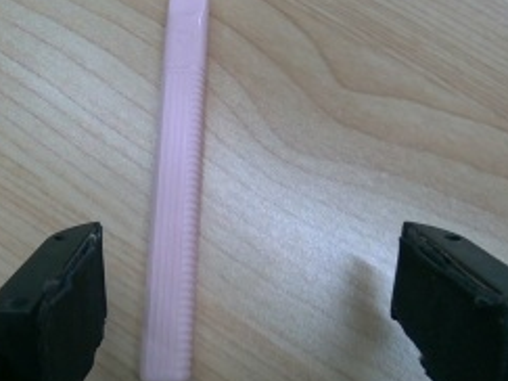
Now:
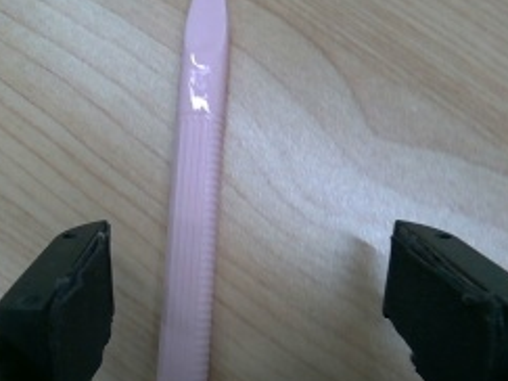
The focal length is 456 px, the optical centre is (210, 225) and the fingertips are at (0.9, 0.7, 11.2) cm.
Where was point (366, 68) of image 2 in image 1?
[332, 32]
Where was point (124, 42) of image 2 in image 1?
[114, 17]
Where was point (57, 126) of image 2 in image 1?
[51, 87]
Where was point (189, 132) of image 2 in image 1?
[173, 85]
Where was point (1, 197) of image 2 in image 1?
out of view
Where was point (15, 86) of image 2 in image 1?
[12, 55]
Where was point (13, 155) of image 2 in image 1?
[8, 114]
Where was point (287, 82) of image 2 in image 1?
[261, 45]
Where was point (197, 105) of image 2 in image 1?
[180, 59]
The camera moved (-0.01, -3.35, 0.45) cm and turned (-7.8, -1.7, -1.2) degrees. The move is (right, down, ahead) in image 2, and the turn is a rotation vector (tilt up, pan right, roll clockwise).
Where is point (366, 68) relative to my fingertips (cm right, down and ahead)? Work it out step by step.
Match in image 1: (332, 32)
Lens distortion: small
Without the rotation = (332, 32) rotated by (7.8, 1.7, 1.2) degrees = (361, -45)
Shift in y = -45 - 68 = -113 px
Pixels from centre = -45 - 225 = -270 px
Depth = (focal length · move down - pixels from centre · move ahead) / shift = (456 · (-3.35) - (-270) · 0.45) / (-113) = (-1527.6 - (-121.5)) / (-113) = -1406.1 / (-113) = 12.4 cm
Right of the camera = (x - centre x) · depth / focal length = (366 - 210) · 12.4 / 456 = 4.2 cm
Down from the camera = (y - centre y) · depth / focal length = (68 - 225) · 12.4 / 456 = -4.3 cm
Offset = (right, down, depth) - fingertips = (4.2, -4.3, 12.4) - (0.9, 0.7, 11.2) = (3.3, -5.0, 1.2) cm
Between the fingers? no
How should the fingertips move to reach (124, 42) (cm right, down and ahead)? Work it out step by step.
Match in image 1: (114, 17)
Lens distortion: small
Without the rotation = (114, 17) rotated by (7.8, 1.7, 1.2) degrees = (127, -64)
Shift in y = -64 - 42 = -106 px
Pixels from centre = -64 - 225 = -289 px
Depth = (focal length · move down - pixels from centre · move ahead) / shift = (456 · (-3.35) - (-289) · 0.45) / (-106) = (-1527.6 - (-130.05)) / (-106) = -1397.55 / (-106) = 13.2 cm
Right of the camera = (x - centre x) · depth / focal length = (124 - 210) · 13.2 / 456 = -2.5 cm
Down from the camera = (y - centre y) · depth / focal length = (42 - 225) · 13.2 / 456 = -5.3 cm
Offset = (right, down, depth) - fingertips = (-2.5, -5.3, 13.2) - (0.9, 0.7, 11.2) = (-3.4, -6.0, 2.0) cm
Between the fingers? no
